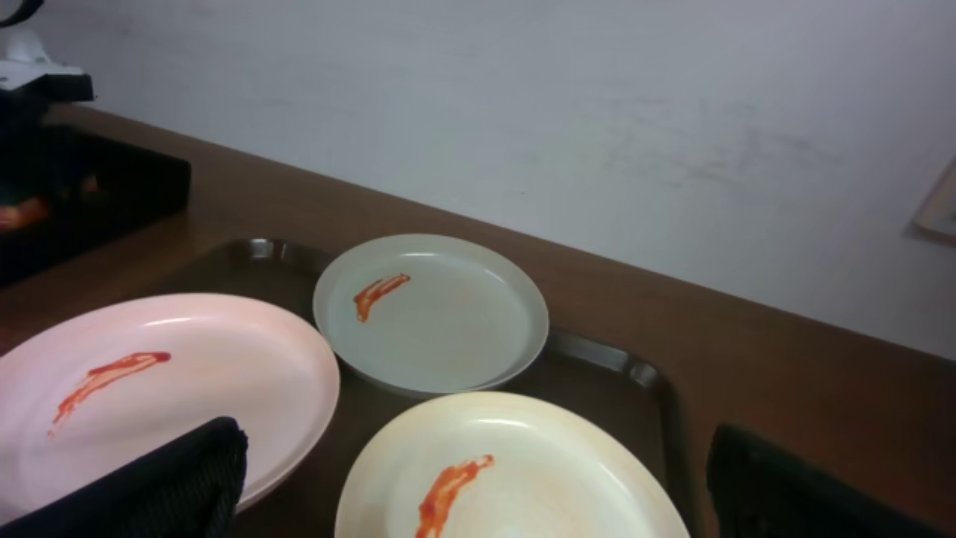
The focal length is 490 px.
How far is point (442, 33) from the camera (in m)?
0.56
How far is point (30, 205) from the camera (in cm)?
40.8
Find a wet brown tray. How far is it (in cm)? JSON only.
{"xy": [586, 375], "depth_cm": 40.0}
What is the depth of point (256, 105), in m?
0.65
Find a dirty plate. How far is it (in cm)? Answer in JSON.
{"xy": [489, 464], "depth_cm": 30.0}
